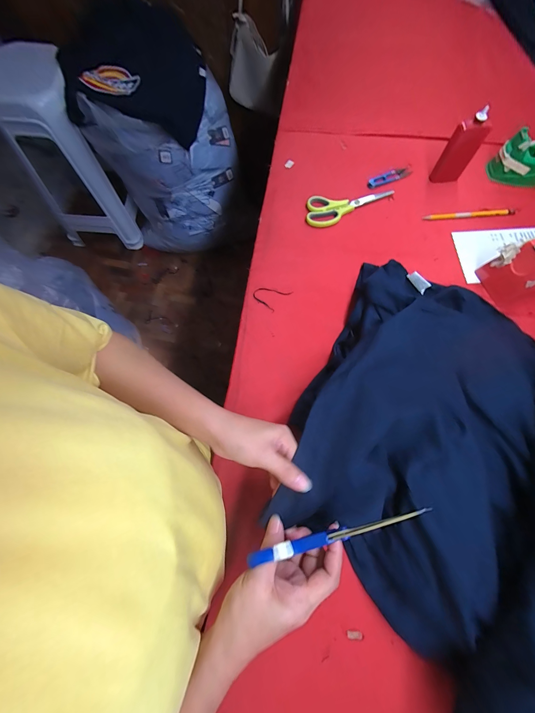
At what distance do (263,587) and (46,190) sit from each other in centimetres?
185.5

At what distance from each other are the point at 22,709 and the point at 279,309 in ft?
1.456

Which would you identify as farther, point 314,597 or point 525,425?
point 525,425

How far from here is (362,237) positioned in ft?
1.656

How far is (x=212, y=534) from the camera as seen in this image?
27.1 centimetres

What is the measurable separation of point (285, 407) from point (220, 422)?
14.4 cm

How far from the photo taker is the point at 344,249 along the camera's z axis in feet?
1.632

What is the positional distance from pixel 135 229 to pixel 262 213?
117.2cm

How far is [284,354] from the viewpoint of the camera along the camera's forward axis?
441 millimetres

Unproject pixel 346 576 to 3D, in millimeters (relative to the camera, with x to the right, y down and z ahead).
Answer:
(101, 283, 341)

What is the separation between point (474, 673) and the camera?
0.845 feet

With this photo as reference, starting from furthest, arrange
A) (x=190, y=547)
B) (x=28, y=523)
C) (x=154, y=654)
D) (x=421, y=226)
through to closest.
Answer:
(x=421, y=226) > (x=190, y=547) > (x=154, y=654) > (x=28, y=523)

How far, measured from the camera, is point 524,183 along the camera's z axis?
0.534 m

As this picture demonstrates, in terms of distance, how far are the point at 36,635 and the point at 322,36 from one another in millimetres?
1068

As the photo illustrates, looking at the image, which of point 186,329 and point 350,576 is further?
point 186,329

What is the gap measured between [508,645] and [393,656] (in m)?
0.134

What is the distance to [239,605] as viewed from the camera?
0.235 metres

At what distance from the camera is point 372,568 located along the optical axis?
12.95 inches

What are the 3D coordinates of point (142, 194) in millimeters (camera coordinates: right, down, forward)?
(-572, -740, 1213)

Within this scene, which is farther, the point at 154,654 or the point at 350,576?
the point at 350,576

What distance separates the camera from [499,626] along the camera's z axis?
0.261 metres

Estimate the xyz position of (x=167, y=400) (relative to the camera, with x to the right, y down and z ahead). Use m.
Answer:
(-0.112, 0.050, 0.299)

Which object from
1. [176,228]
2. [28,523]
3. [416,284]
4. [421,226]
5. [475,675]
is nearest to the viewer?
[28,523]
